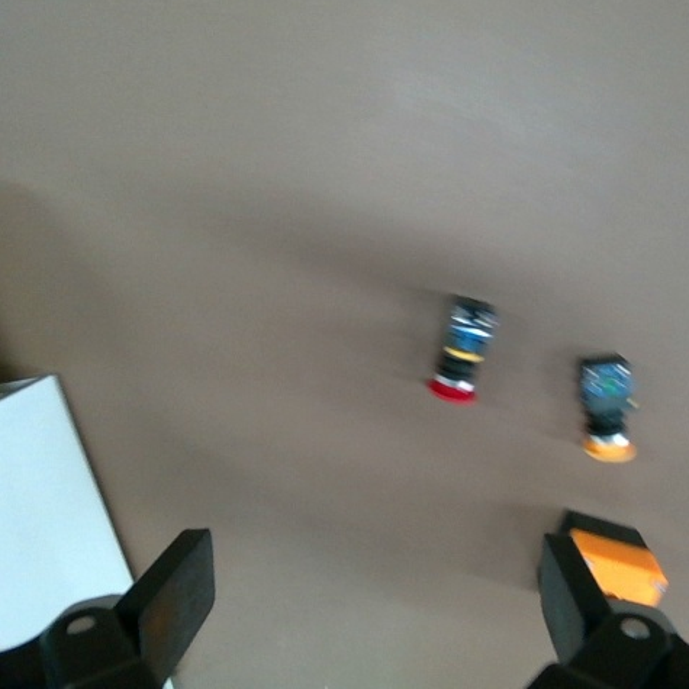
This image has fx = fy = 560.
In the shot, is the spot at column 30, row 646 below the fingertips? Yes.
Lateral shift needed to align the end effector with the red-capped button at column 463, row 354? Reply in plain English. In the left-right direction, the red-capped button at column 463, row 354 is displaced from the claw by 4.6 cm right.
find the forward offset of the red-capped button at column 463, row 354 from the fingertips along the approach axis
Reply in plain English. In the pointing direction, the distance still to close between the jaws and the red-capped button at column 463, row 354 is 26.0 cm.
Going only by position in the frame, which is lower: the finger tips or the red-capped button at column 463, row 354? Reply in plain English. The finger tips are lower in the frame.
